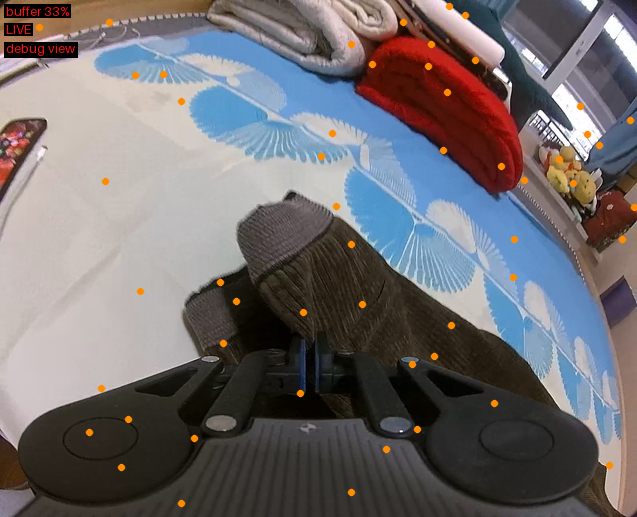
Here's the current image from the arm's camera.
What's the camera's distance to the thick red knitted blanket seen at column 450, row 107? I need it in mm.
The thick red knitted blanket seen at column 450, row 107 sits about 667 millimetres away.
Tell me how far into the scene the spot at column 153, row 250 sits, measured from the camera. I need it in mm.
The spot at column 153, row 250 sits about 236 millimetres away.
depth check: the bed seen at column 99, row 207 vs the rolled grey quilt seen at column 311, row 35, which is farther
The rolled grey quilt is further.
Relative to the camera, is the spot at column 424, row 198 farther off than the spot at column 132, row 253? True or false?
true
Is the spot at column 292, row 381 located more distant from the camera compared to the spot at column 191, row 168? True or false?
false
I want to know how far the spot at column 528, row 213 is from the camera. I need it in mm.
Approximately 922 millimetres.
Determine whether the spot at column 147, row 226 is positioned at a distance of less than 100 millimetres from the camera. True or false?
false
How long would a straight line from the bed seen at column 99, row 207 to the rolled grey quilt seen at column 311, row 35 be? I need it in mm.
I'd say 751 millimetres.
